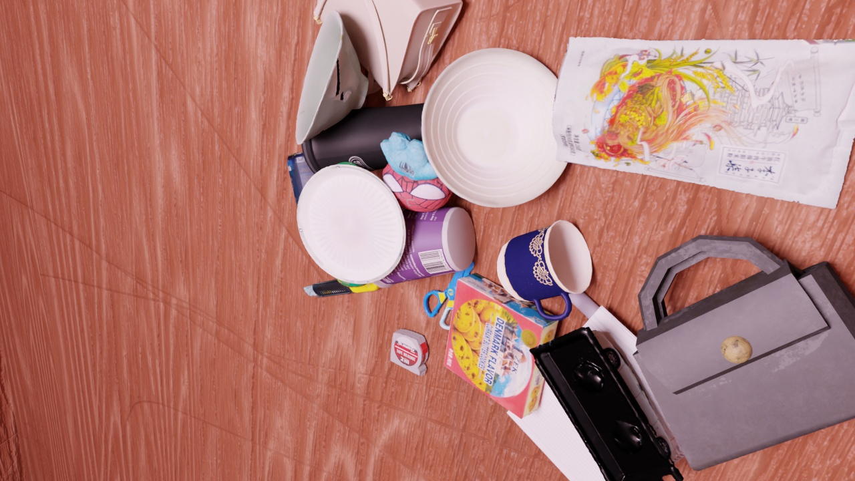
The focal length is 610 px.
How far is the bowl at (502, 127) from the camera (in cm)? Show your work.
Opposite edges: (493, 48), (493, 207)
Real size: about 18.4 cm
Size in pixels = 207 - 48 = 159 px
Distance from the camera = focal length * real size / size in pixels = 610 * 18.4 / 159 = 70.6 cm
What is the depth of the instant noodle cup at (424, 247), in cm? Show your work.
Opposite edges: (373, 283), (472, 261)
Real size: about 13.6 cm
Size in pixels = sqrt((472 - 373)^2 + (283 - 261)^2) = 101 px
Distance from the camera = focal length * real size / size in pixels = 610 * 13.6 / 101 = 82.1 cm
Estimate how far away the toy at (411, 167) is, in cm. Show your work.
Opposite edges: (392, 133), (436, 209)
Real size: about 10.7 cm
Size in pixels = sqrt((436 - 392)^2 + (209 - 133)^2) = 88 px
Distance from the camera = focal length * real size / size in pixels = 610 * 10.7 / 88 = 74.2 cm
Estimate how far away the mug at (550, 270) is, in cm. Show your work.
Opposite edges: (558, 220), (558, 320)
Real size: about 11.8 cm
Size in pixels = 320 - 220 = 100 px
Distance from the camera = focal length * real size / size in pixels = 610 * 11.8 / 100 = 72.0 cm
